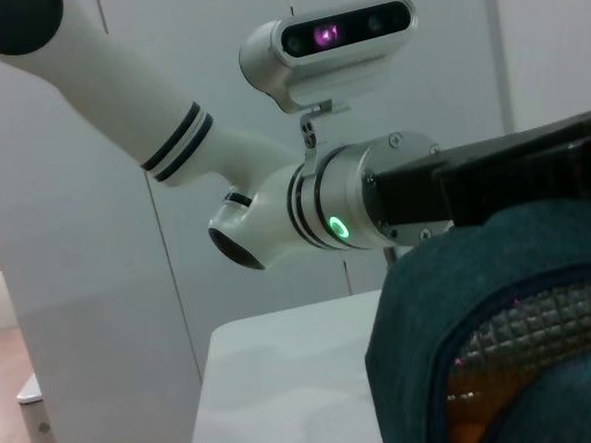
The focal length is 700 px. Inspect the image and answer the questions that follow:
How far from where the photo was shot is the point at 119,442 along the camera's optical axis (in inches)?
62.11

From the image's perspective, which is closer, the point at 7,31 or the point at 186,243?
the point at 7,31

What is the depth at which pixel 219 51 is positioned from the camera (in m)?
1.35

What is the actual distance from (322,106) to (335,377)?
24.9cm

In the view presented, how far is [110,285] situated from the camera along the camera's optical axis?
58.43 inches

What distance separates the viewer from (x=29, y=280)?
1483 mm

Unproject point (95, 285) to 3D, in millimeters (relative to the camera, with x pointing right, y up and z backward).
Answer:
(-426, -136, -1484)

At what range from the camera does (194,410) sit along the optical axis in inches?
61.32

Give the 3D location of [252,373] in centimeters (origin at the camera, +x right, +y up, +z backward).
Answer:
(-3.6, -12.8, -58.7)

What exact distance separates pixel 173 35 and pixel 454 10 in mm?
532

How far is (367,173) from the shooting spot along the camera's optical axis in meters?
0.34

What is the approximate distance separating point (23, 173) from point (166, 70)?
0.37m

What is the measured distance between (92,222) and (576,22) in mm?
971

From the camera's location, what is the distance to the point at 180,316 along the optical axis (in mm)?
1502

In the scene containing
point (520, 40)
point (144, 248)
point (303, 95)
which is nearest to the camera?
point (303, 95)

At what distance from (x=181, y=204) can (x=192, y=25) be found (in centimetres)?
35.5

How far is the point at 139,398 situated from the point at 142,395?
0.039ft

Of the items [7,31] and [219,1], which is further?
[219,1]

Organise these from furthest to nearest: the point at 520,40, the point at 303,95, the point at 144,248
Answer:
the point at 144,248
the point at 520,40
the point at 303,95

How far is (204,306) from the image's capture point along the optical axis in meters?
1.50

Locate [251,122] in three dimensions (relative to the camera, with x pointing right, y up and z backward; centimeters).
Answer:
(-8.8, 19.5, -138.3)

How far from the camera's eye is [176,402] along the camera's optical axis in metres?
1.55

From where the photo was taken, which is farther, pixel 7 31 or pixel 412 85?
pixel 412 85
